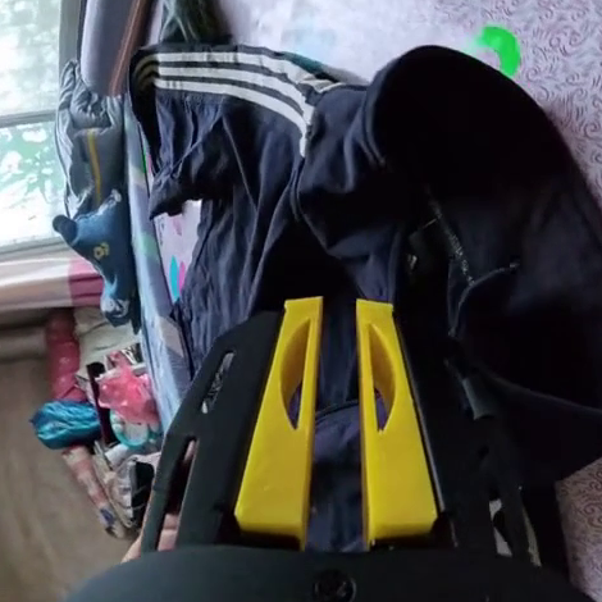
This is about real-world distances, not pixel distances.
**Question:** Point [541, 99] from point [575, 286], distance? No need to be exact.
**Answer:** 9 cm

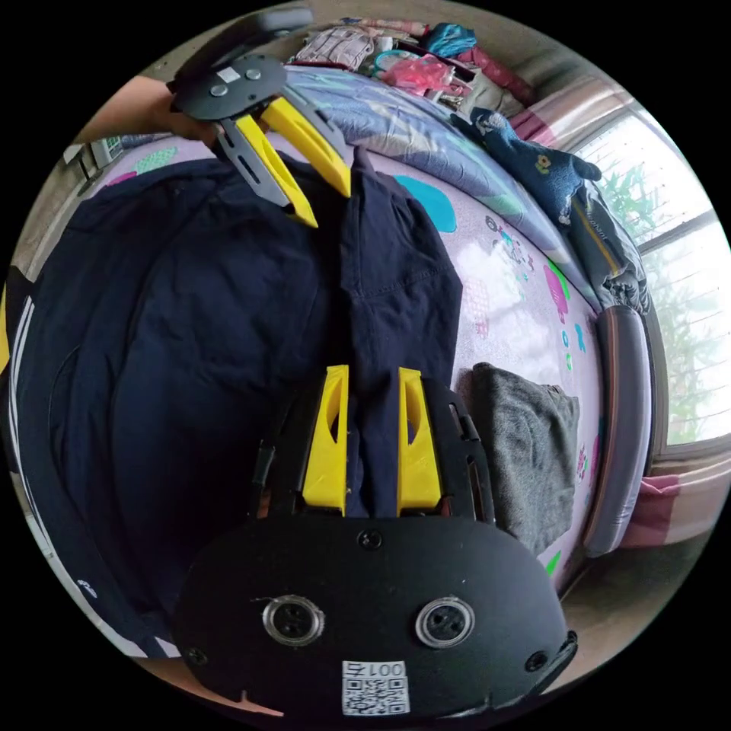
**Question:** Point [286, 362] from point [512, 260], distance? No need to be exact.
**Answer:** 52 cm

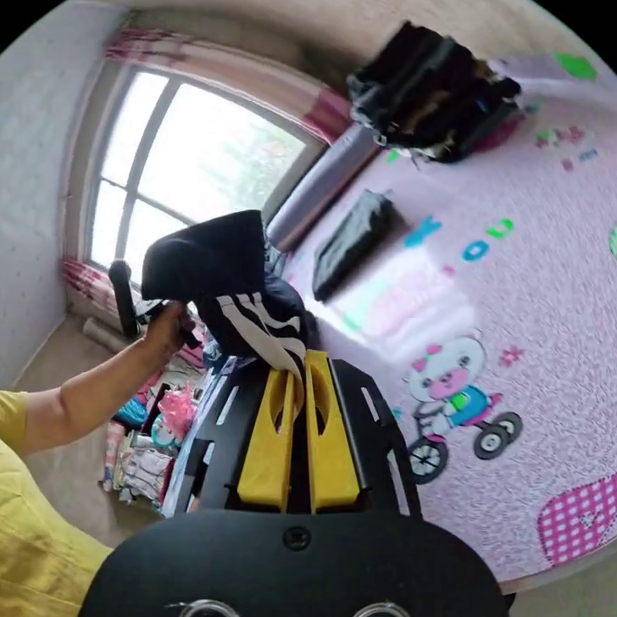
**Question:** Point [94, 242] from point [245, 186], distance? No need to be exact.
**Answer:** 217 cm

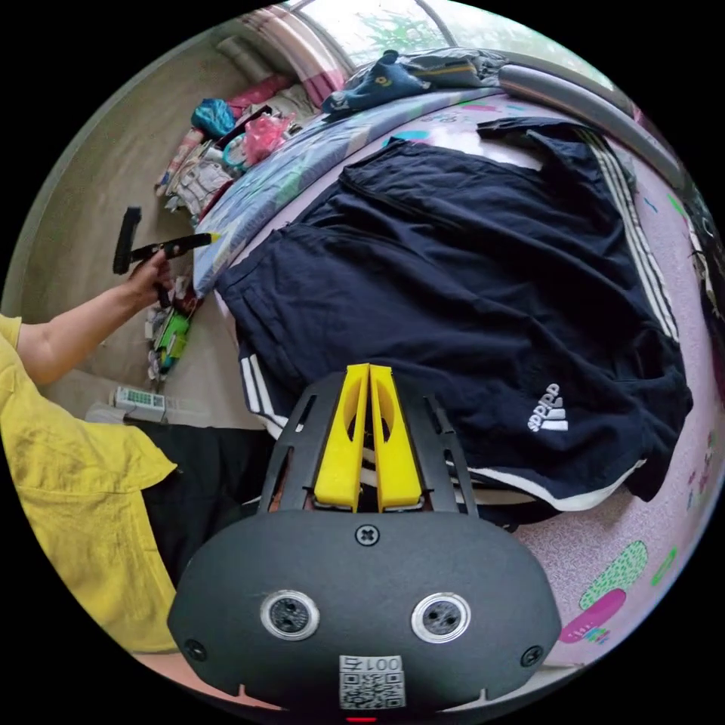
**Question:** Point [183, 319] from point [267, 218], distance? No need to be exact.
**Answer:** 289 cm

